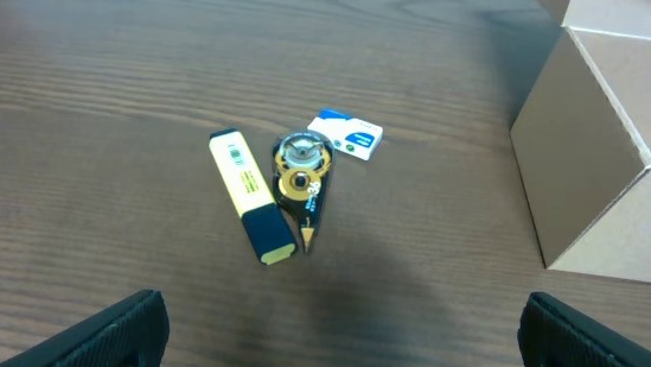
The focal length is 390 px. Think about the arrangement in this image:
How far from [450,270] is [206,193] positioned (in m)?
0.173

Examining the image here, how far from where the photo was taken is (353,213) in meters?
0.269

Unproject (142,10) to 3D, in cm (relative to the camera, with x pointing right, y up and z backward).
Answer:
(-20.7, 19.6, -43.8)

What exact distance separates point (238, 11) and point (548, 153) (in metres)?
0.363

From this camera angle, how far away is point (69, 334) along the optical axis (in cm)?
7.2

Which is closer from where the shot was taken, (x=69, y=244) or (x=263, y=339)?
(x=263, y=339)

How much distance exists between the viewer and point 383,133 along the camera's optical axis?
323 millimetres

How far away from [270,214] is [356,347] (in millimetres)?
94

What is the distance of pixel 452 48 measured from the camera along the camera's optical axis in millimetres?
418

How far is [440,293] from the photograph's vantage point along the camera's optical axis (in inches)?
9.16

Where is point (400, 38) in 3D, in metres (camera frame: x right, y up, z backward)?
(0.084, 0.162, -0.426)

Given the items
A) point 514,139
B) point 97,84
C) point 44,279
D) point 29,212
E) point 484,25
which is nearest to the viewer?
point 44,279

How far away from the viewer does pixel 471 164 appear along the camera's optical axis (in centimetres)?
30.4

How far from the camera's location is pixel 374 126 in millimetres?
306

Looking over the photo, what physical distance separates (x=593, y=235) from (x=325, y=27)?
0.338m

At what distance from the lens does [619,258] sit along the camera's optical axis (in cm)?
22.7

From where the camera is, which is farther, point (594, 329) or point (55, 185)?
point (55, 185)

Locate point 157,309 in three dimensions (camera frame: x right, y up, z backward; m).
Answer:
(-0.041, -0.030, -0.095)

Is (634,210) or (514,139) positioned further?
(514,139)

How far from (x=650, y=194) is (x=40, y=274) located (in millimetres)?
332

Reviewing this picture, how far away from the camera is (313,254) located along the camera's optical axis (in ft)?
0.810

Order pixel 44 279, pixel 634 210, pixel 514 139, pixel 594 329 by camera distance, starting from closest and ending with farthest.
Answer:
pixel 594 329 → pixel 634 210 → pixel 44 279 → pixel 514 139

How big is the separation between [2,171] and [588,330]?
1.143 ft
